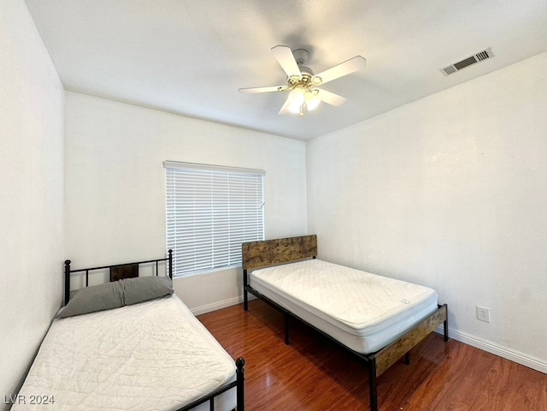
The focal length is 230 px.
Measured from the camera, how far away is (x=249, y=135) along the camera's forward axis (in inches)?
138

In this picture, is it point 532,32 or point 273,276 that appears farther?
point 273,276

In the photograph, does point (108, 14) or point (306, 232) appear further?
point (306, 232)

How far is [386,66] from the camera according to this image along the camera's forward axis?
1.96 meters

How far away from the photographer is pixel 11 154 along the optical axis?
1188 millimetres

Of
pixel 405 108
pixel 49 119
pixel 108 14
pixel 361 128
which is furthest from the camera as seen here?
pixel 361 128

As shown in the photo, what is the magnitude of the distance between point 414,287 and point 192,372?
7.13 ft

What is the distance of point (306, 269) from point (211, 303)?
4.57 ft

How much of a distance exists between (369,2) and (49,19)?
2003 millimetres

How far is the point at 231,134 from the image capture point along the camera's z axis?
3.32 metres

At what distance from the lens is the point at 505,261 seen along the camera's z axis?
2.04 metres

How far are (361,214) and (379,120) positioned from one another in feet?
4.25

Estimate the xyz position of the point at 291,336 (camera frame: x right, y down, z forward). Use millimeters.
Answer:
(204, 1448, 2502)

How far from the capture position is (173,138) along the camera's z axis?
2.88m

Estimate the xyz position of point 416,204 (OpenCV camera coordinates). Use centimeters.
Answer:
(168, -2, 264)

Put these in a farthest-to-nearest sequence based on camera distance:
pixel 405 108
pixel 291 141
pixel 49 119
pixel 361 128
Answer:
pixel 291 141 → pixel 361 128 → pixel 405 108 → pixel 49 119

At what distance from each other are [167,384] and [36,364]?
86 centimetres

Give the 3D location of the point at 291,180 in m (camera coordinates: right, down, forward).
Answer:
(0.33, -0.45, 3.99)

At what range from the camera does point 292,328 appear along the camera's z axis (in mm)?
2664

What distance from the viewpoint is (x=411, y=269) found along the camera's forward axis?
2.68 metres

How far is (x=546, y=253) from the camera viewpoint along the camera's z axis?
184 centimetres

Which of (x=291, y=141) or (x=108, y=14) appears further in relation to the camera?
(x=291, y=141)

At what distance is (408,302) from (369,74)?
2.08m
